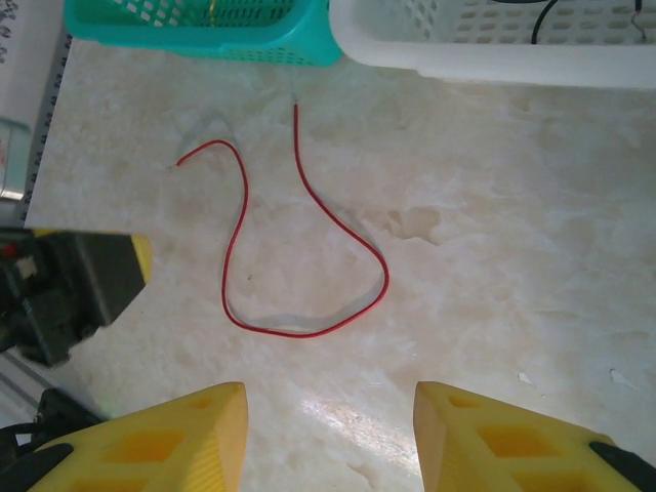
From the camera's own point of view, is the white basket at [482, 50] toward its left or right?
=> right
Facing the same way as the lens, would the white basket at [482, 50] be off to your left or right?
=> right
